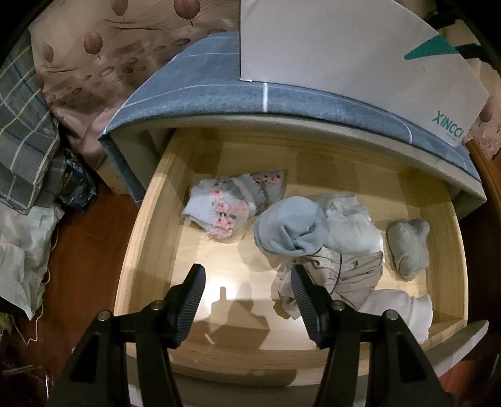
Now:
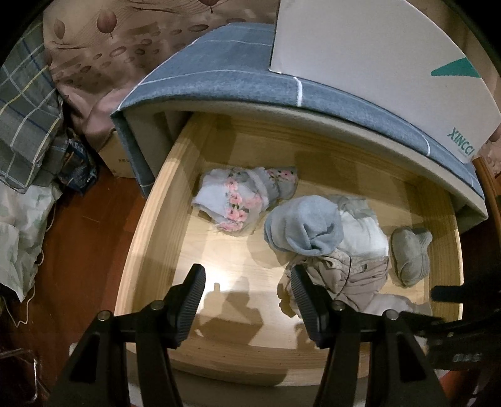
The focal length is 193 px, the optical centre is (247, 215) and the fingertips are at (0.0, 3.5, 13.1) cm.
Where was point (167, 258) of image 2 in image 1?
[160, 269]
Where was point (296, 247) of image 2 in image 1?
[280, 249]
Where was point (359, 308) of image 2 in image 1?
[355, 306]
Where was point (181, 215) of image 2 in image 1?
[173, 226]
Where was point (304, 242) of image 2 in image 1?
[287, 243]
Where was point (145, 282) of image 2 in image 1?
[140, 293]
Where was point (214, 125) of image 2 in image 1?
[200, 136]
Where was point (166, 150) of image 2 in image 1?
[154, 165]
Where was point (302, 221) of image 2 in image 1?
[281, 223]
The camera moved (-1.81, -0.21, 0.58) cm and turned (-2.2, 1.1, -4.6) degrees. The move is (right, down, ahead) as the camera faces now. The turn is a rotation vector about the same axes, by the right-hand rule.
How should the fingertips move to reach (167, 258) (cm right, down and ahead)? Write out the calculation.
Same point in image 1: (160, 269)
Lens distortion: too large to triangulate
Estimated depth ≈ 17.7 cm
Right of the camera ≈ -8.0 cm
Down from the camera ≈ 4.3 cm
From the fingertips = (right, down, depth) − fingertips = (-8.0, 4.3, 17.7) − (0.0, 3.5, 13.1) = (-8.0, 0.8, 4.6) cm
Between the fingers? no
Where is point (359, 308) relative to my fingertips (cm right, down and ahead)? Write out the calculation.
Same point in image 1: (355, 306)
Lens distortion: too large to triangulate
Estimated depth ≈ 16.2 cm
Right of the camera ≈ 12.0 cm
Down from the camera ≈ 10.0 cm
From the fingertips = (right, down, depth) − fingertips = (12.0, 10.0, 16.2) − (0.0, 3.5, 13.1) = (12.0, 6.5, 3.1) cm
Between the fingers? no
